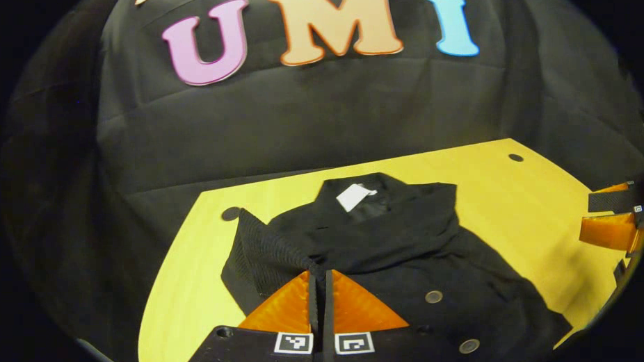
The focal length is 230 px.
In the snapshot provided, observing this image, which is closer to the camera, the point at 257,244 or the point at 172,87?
the point at 257,244

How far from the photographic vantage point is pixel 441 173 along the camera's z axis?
483 millimetres

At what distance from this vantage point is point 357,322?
76mm

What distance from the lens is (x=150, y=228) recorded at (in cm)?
69.7

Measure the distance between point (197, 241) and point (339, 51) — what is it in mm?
605

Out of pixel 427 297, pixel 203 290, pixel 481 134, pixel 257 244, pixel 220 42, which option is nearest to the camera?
pixel 257 244

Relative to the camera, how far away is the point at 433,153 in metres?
0.581

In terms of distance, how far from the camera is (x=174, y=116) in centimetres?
55.3

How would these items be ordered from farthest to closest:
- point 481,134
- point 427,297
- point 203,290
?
point 481,134 → point 203,290 → point 427,297

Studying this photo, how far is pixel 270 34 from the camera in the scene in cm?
44.9

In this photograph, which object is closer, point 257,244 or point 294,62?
point 257,244

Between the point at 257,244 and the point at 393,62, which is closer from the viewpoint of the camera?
the point at 257,244

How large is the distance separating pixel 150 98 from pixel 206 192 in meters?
0.423

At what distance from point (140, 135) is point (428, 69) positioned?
0.951m

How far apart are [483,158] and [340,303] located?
2.020ft

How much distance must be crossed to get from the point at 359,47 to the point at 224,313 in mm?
690

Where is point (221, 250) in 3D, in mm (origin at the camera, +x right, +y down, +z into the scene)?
(-182, 143, 351)

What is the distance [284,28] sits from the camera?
0.439 meters

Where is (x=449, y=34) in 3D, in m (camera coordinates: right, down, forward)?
(0.376, -0.490, 0.425)

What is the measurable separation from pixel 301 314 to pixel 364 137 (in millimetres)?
578

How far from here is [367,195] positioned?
1.445 feet

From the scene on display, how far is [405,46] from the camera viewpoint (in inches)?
18.32

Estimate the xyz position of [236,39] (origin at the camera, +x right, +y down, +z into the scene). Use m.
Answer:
(-0.238, -0.441, 0.453)
